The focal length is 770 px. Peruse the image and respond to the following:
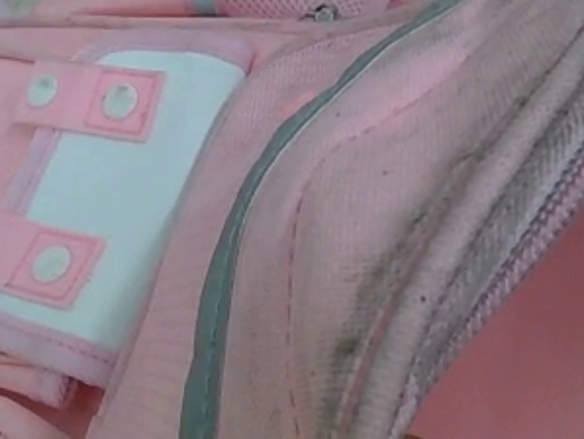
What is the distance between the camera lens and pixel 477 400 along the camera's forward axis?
8.01 inches

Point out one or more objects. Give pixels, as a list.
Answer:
- backpack (8, 214)

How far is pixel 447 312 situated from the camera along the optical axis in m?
0.08

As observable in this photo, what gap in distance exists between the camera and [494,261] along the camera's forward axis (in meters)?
0.08

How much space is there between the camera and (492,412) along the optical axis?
0.659 ft

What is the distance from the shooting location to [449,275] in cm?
8.0
